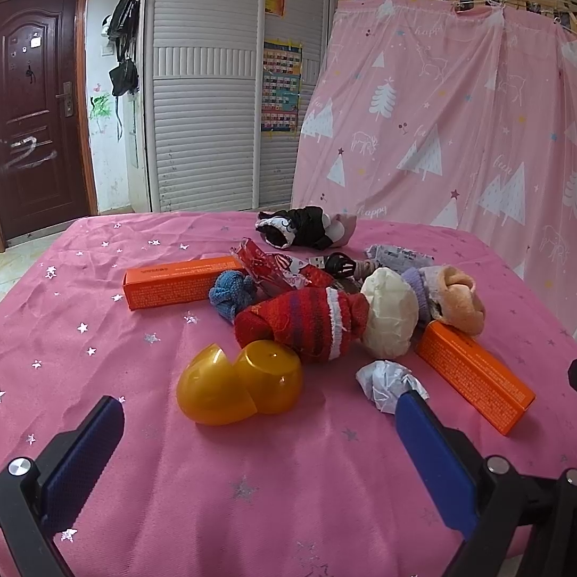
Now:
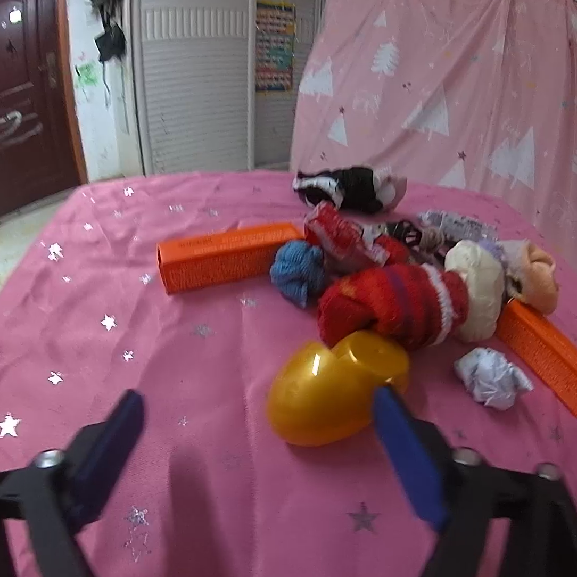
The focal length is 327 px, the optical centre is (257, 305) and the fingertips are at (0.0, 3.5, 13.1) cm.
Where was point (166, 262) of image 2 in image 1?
[129, 284]
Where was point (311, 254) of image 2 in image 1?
[241, 281]
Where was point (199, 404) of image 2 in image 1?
[136, 389]
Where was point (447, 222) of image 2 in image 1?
[383, 253]
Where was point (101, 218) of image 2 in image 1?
[92, 247]
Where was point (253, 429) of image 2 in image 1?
[171, 411]
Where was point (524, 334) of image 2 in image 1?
[444, 353]
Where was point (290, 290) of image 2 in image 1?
[223, 310]
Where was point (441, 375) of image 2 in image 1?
[346, 384]
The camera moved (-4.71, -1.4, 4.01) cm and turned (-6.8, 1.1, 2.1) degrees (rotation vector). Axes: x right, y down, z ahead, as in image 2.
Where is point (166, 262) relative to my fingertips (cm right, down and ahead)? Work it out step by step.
In image 1: (129, 284)
Lens distortion: too large to triangulate
Estimated depth: about 17.9 cm
Right of the camera: about -5.1 cm
Down from the camera: about -2.5 cm
Offset = (right, down, depth) - fingertips = (-5.1, -2.5, 17.9) - (0.0, 3.5, 13.1) = (-5.1, -6.0, 4.8) cm
Between the fingers? no
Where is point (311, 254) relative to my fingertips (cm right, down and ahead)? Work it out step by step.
In image 1: (241, 281)
Lens distortion: small
Corrected for the turn = (241, 281) rotated by (6.8, -1.1, -2.1) degrees = (233, 242)
Disparity in x = 233 - 311 = -78 px
Pixels from centre = 233 - 257 = -24 px
Depth = (focal length * move right - pixels from centre * move ahead) / disparity = (327 * (-4.71) - (-24) * 4.01) / (-78) = (-1540.17 - (-96.24)) / (-78) = -1443.93 / (-78) = 18.5 cm
Right of the camera = (x - centre x) * depth / focal length = (311 - 257) * 18.5 / 327 = 3.1 cm
Down from the camera = (y - centre y) * depth / focal length = (254 - 305) * 18.5 / 327 = -2.9 cm
Offset = (right, down, depth) - fingertips = (3.1, -2.9, 18.5) - (0.0, 3.5, 13.1) = (3.1, -6.4, 5.4) cm
Between the fingers? no
